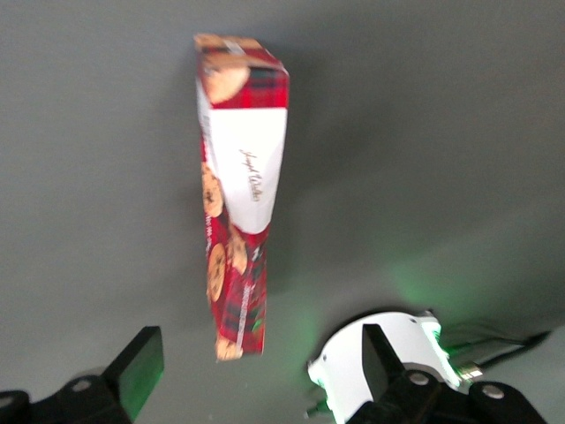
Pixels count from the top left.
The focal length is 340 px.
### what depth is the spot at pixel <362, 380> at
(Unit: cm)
The depth is 38.3 cm.

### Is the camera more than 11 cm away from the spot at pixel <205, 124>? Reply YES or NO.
YES

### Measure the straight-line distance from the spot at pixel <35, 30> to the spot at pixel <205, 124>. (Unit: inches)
roughly 4.4 in

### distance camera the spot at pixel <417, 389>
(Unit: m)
0.098 m.

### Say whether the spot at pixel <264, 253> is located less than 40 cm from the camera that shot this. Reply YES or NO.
YES

